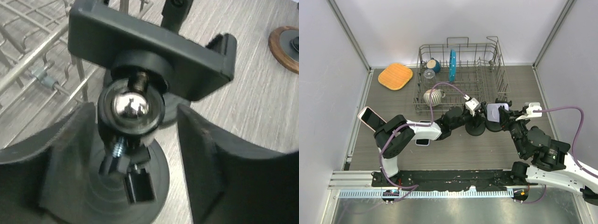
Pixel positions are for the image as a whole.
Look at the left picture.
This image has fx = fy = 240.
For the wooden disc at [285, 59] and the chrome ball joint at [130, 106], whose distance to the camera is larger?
the wooden disc
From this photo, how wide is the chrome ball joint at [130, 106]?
around 1.4 centimeters
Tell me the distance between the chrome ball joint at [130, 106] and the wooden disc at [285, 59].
around 34.1 centimeters
